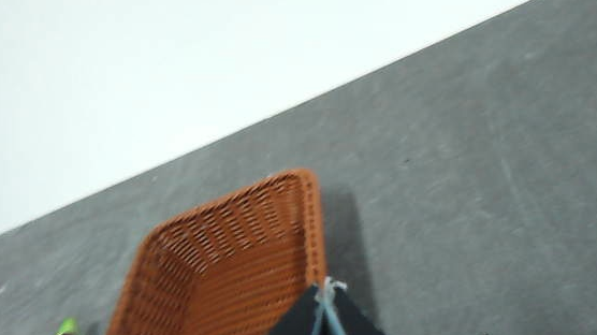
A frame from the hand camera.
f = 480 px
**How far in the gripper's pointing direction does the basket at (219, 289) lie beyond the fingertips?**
282mm.

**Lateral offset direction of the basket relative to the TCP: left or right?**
Left.

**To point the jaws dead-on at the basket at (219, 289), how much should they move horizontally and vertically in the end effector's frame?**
Left by 103mm, down by 171mm.

